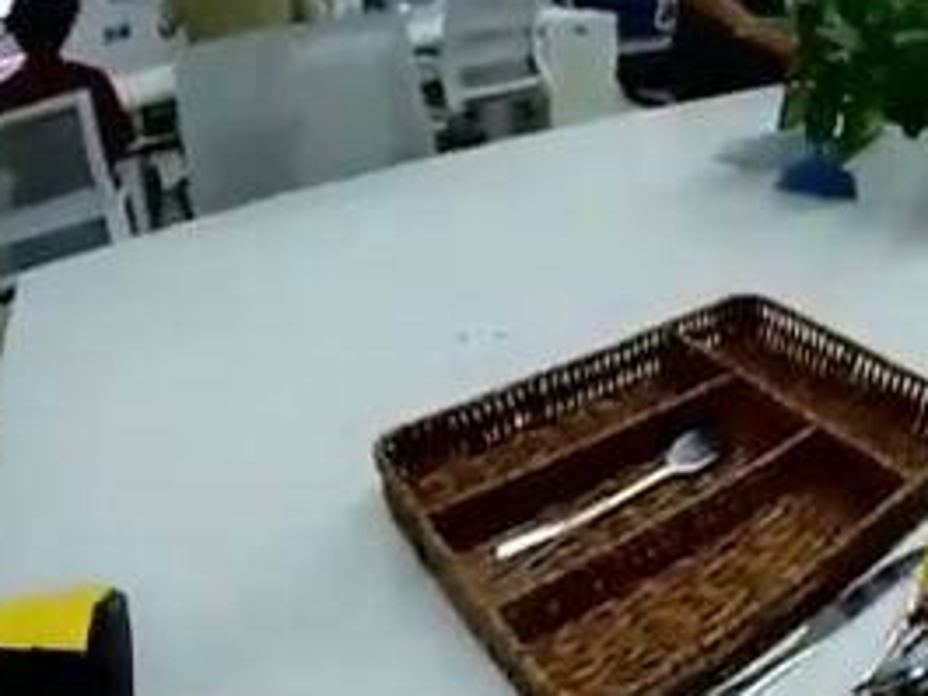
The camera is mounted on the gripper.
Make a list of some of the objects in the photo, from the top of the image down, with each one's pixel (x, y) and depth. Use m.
- white office chair: [358, 106], 1.313 m
- white office chair: [236, 106], 1.236 m
- silver spoon: [698, 449], 0.504 m

